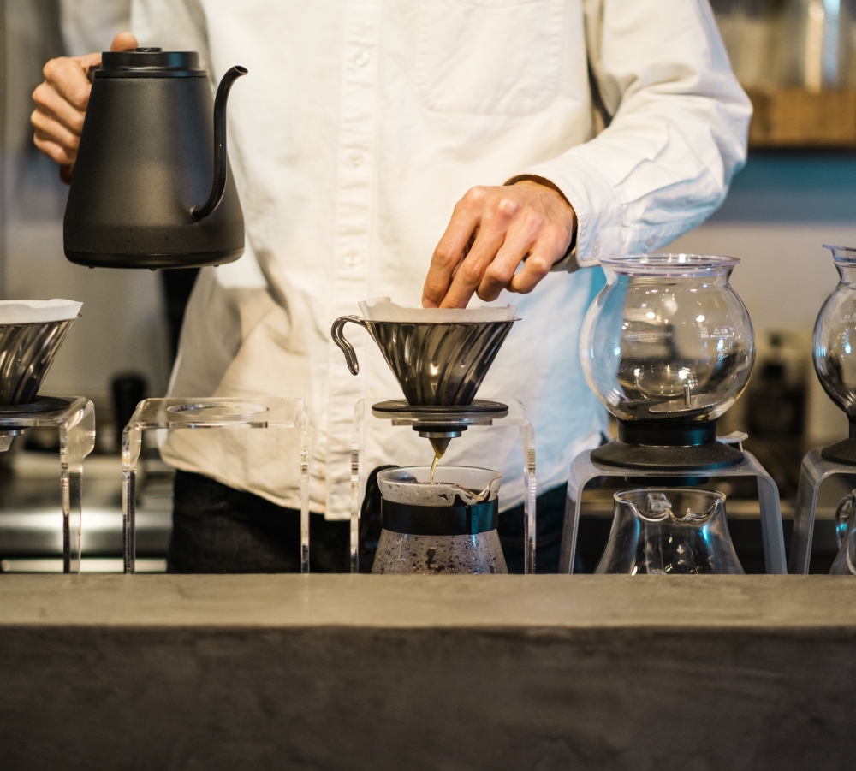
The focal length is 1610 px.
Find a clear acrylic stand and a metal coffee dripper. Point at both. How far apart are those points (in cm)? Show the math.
Clear acrylic stand: at (740, 469), depth ~ 118.7 cm
Metal coffee dripper: at (433, 372), depth ~ 118.6 cm
Offset across the image ~ 23.8 cm
Depth offset = 118.7 - 118.6 = 0.1 cm
Straight-line distance = sqrt(offset across the image**2 + depth offset**2) = sqrt(23.8**2 + 0.1**2) = 23.8 cm
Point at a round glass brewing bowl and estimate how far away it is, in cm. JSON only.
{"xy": [667, 338], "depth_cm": 121.8}
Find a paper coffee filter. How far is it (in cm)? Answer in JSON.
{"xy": [431, 314], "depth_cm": 116.8}
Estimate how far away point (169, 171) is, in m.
1.240
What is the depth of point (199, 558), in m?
1.567
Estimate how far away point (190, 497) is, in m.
1.612
